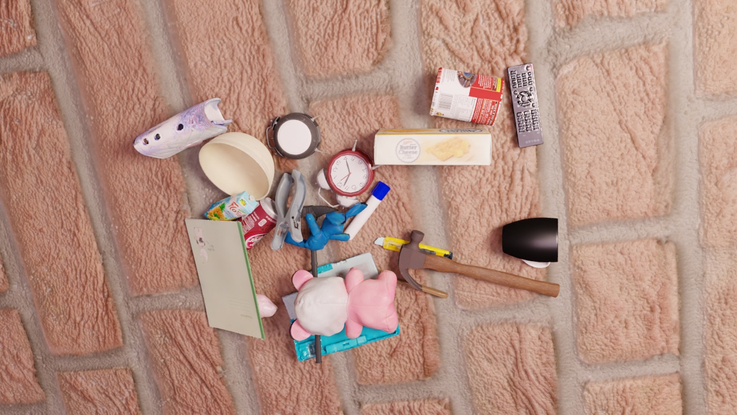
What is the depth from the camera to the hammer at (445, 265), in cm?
105.3
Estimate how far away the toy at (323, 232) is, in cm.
102.3
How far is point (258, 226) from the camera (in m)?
1.051
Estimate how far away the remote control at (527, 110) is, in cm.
97.9
